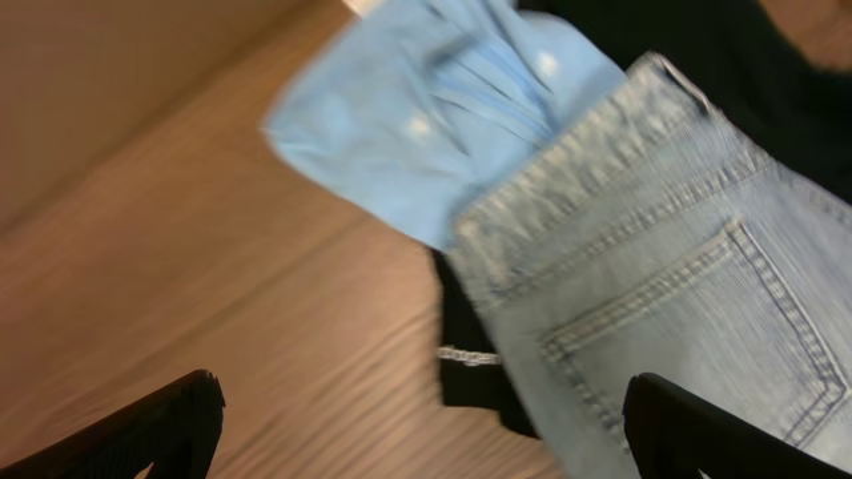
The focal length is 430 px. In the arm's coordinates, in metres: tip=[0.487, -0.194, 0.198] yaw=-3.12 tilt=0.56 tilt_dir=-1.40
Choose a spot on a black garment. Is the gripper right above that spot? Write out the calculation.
Black garment: pixel (786, 100)
Going straight down, the gripper lands at: (451, 327)
Offset right in the picture ≈ 0.216 m
Offset up in the picture ≈ 0.146 m
Picture right, in the arm's axes = (cos(yaw), sin(yaw)) = (cos(-3.12), sin(-3.12)) = (-1.000, -0.022)
Picture up, in the arm's axes = (-sin(yaw), cos(yaw)) = (0.022, -1.000)
Move = offset right × picture right + offset up × picture up = 0.216 × (-1.000, -0.022) + 0.146 × (0.022, -1.000) = (-0.213, -0.151) m
Target = tip + move = (0.487, -0.194) + (-0.213, -0.151) = (0.274, -0.345) m
Distance to move = √((-0.213)² + (-0.151)²) = 0.261 m
Lined up (within 0.02 m)? 0.261 ≥ 0.02, so no
